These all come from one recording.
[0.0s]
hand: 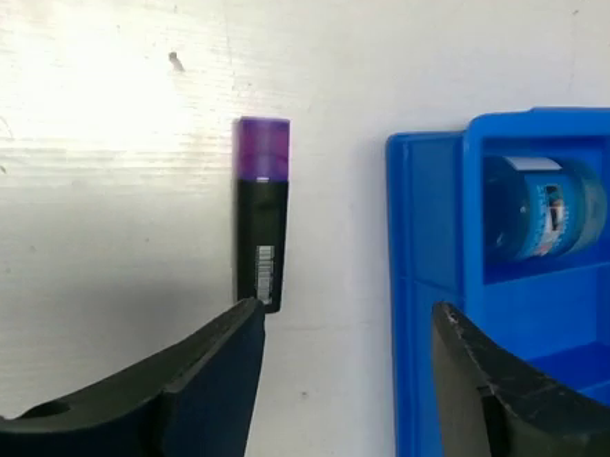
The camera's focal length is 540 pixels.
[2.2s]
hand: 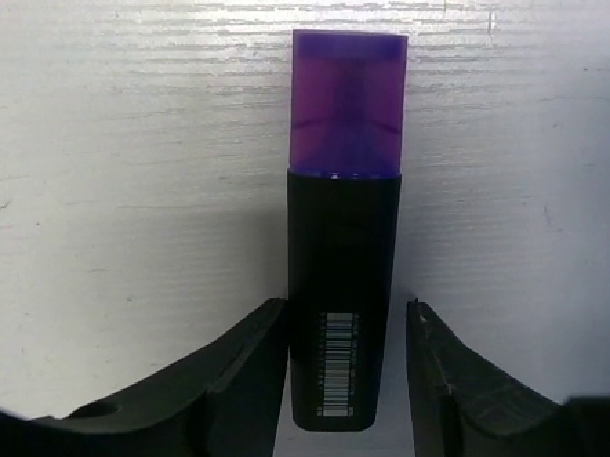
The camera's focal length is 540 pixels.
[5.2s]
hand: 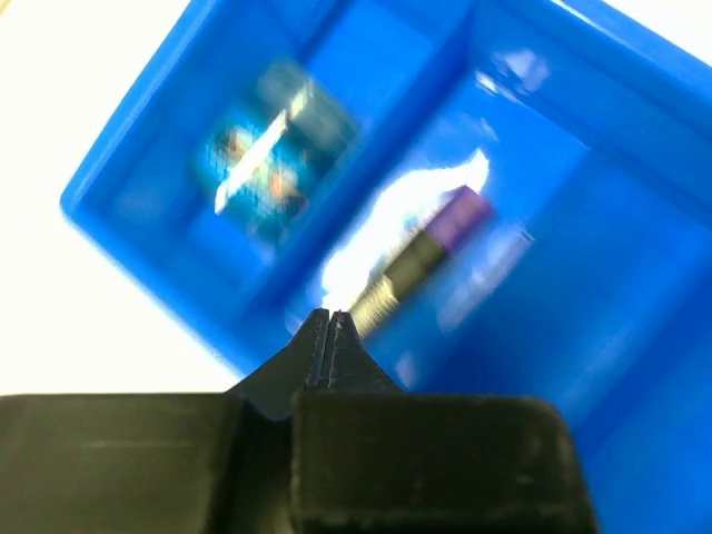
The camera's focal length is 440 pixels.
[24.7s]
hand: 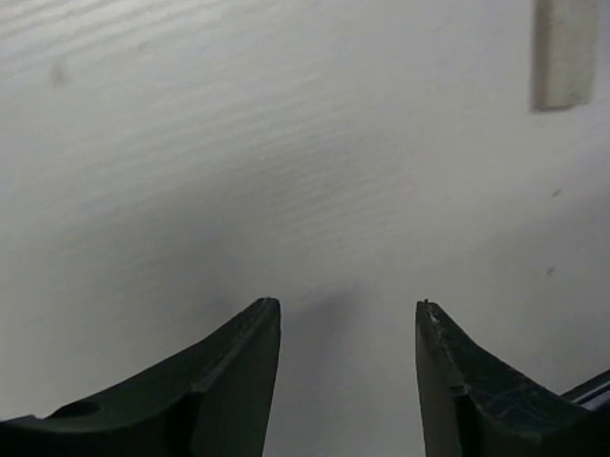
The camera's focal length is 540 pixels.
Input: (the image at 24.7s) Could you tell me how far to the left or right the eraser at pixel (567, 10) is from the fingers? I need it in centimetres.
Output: 7.8 cm right
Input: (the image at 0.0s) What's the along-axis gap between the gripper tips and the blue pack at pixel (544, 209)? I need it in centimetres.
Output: 12.8 cm
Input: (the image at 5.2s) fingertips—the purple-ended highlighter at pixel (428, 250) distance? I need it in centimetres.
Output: 8.8 cm
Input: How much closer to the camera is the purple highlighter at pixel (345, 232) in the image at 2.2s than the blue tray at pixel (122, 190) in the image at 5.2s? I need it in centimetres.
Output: 7.3 cm
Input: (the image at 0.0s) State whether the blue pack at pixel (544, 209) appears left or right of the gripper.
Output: Right
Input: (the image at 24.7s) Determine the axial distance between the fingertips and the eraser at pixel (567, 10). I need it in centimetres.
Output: 10.9 cm
